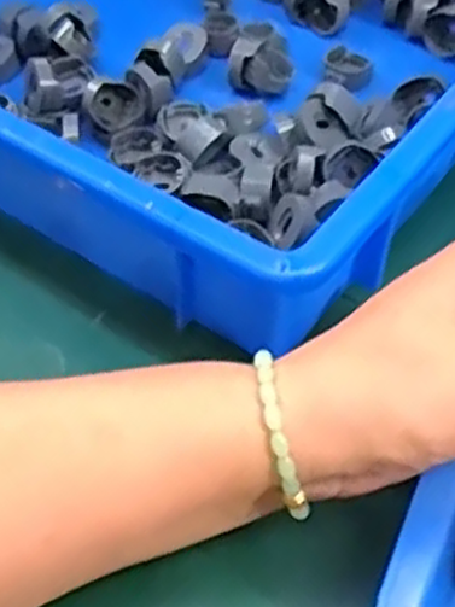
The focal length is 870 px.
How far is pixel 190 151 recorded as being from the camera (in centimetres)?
42.9

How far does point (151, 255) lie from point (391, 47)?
0.249 metres

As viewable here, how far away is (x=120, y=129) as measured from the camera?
0.458 meters

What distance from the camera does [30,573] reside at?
0.269 metres

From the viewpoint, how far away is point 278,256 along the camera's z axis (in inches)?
12.28

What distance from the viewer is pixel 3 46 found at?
500 mm

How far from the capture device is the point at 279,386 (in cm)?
27.4

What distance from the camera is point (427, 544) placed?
29.2 centimetres

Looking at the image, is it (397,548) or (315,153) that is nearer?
(397,548)

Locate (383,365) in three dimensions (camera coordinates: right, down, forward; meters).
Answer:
(0.046, 0.019, 0.264)

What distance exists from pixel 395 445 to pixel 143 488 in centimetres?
7.8

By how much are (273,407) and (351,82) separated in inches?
10.59

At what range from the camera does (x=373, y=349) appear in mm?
267

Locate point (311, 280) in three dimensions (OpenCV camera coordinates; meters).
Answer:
(0.030, -0.008, 0.314)

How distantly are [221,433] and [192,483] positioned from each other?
1.8 cm

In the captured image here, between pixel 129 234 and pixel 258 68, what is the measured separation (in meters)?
0.166

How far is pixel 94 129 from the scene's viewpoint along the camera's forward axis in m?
0.466

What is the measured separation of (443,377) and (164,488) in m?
0.091

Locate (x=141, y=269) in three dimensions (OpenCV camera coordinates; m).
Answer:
(-0.037, -0.014, 0.371)
